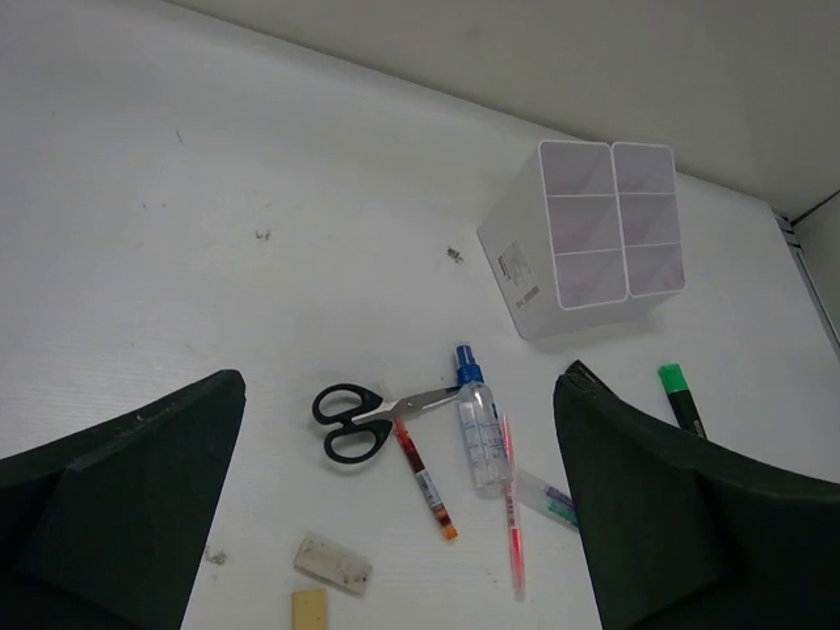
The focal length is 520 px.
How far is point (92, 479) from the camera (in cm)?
8.1
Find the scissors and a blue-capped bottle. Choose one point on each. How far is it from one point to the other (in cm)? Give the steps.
Scissors: at (374, 410), depth ≈ 42.3 cm
Blue-capped bottle: at (477, 407), depth ≈ 44.8 cm
Offset in the image plane ≈ 8.7 cm
Depth offset = 44.8 − 42.3 = 2.5 cm
Distance = √(offset in the image plane² + depth offset²) = √(8.7² + 2.5²) = 9.1 cm
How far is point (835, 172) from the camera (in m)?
0.80
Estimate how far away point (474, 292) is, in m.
0.54
